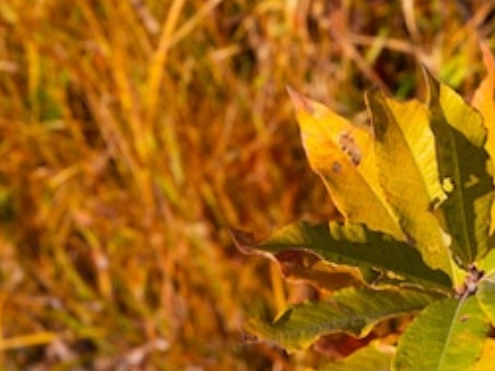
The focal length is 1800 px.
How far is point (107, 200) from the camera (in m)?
0.988
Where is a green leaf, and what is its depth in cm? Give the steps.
Position in the image: (350, 251)
Endpoints: (233, 231), (450, 277)
Size in the image = sqrt((450 - 233)^2 + (277 - 231)^2) = 222 px
Real size ≈ 7.1 cm
Depth = focal length * real size / size in the image = 1800 * 7.1 / 222 = 57.6 cm
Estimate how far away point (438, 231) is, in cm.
59.4
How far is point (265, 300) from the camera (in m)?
0.973
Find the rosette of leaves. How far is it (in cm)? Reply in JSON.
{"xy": [474, 300], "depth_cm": 57.8}
